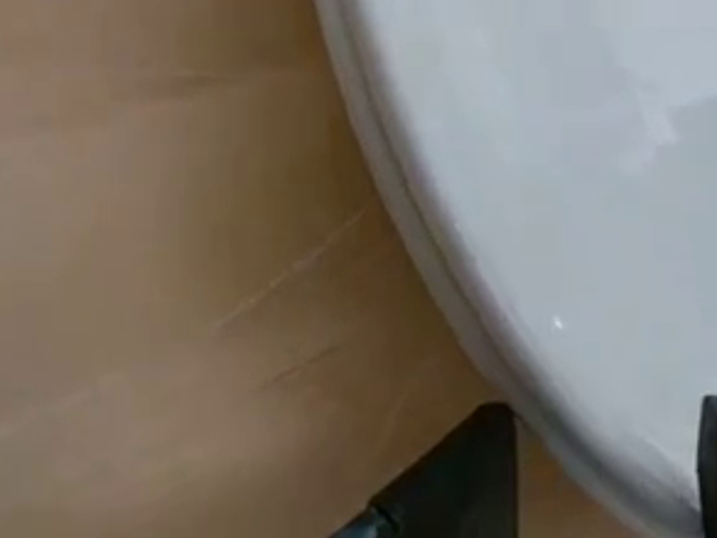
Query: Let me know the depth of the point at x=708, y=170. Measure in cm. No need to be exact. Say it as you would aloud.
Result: Fifteen centimetres
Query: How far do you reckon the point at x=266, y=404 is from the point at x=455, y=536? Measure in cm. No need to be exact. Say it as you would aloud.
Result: Five centimetres
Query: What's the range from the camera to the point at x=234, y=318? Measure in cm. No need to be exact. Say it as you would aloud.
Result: Eleven centimetres
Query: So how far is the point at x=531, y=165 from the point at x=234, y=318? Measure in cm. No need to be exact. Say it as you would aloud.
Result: Five centimetres
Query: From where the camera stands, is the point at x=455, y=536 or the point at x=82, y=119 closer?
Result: The point at x=455, y=536
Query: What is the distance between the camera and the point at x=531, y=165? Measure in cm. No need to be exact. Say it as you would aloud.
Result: Thirteen centimetres
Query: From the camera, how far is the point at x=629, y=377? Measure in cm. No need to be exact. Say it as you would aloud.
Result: Twelve centimetres
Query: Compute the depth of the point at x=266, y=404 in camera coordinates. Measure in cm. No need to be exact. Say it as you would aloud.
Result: Eleven centimetres
